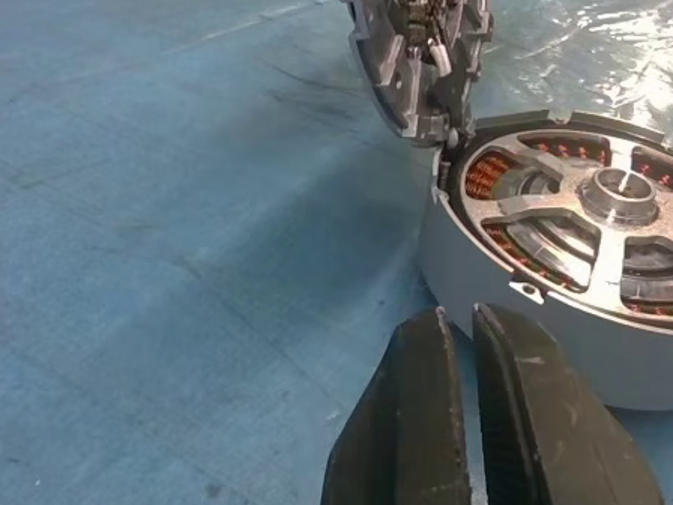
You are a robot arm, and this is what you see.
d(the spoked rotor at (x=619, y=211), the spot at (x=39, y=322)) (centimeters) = 13.1
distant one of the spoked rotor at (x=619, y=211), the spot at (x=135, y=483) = spoked rotor at (x=619, y=211)
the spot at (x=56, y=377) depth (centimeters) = 12.1
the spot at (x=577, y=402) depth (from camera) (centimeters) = 6.7
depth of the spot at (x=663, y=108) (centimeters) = 24.6
